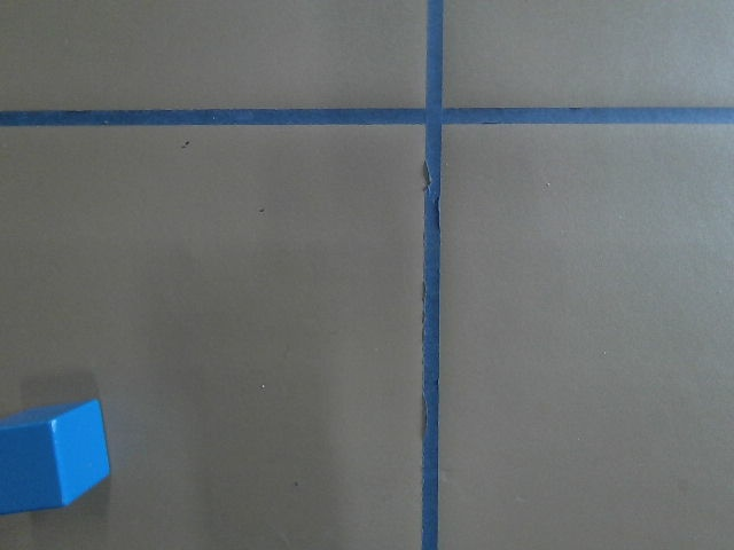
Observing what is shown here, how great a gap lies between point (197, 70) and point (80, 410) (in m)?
0.225

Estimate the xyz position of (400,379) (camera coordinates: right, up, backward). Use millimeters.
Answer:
(21, -68, -340)

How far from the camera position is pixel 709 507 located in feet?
1.097

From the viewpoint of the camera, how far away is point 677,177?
33.4cm

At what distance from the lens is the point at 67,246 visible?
1.132 ft

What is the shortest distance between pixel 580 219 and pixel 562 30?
0.394 feet

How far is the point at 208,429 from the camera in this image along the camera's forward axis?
0.343 m

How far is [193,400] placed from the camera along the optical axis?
0.343m

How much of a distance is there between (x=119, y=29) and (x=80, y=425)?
0.252 metres

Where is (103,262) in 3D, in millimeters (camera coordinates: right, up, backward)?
(-172, 7, -344)

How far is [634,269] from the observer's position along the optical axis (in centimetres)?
33.5

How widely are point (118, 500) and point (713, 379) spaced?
39.0cm

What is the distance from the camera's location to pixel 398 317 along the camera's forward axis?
339mm

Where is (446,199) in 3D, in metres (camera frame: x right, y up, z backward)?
(0.050, 0.047, -0.338)

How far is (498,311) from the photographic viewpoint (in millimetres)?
338

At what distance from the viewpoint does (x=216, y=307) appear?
1.124ft

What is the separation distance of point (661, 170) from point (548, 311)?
0.372 ft

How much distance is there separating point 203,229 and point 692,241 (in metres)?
0.311
